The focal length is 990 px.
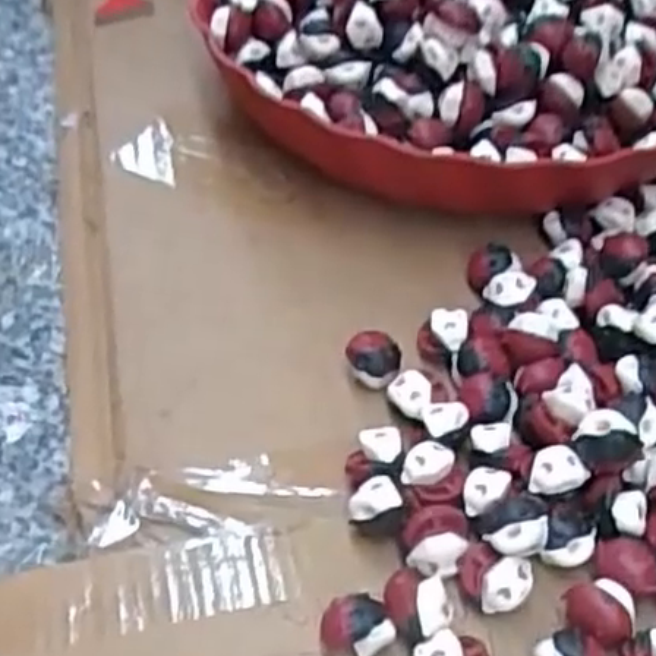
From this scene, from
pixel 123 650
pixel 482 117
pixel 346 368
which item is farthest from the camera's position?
pixel 482 117

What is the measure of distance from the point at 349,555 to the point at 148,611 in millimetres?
59

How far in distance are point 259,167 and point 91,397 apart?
0.452 feet

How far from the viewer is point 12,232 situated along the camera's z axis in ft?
1.299

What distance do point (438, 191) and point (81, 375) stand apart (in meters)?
0.153

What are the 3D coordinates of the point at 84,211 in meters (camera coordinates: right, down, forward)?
(-0.097, -0.046, 0.398)

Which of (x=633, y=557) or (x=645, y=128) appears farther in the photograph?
(x=645, y=128)

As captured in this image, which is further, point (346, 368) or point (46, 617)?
point (346, 368)

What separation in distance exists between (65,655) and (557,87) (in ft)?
0.913

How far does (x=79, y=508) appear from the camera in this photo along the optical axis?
30.6 centimetres

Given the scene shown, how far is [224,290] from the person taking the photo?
37.5 centimetres

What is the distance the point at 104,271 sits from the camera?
1.247ft

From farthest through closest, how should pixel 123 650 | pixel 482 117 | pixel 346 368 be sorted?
pixel 482 117
pixel 346 368
pixel 123 650

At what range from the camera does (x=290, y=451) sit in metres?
0.324

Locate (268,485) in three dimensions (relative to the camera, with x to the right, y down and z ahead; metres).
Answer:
(-0.019, 0.050, 0.314)

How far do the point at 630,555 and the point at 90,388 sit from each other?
18.5 centimetres

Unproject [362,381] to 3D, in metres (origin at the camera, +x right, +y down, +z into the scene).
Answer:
(0.012, 0.018, 0.342)

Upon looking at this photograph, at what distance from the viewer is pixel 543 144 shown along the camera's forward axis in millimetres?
372

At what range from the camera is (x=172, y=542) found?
11.66 inches

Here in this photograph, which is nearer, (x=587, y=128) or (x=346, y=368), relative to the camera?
(x=346, y=368)

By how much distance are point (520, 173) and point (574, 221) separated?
40 mm

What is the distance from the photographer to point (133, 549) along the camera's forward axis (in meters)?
0.293

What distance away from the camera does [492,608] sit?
276mm
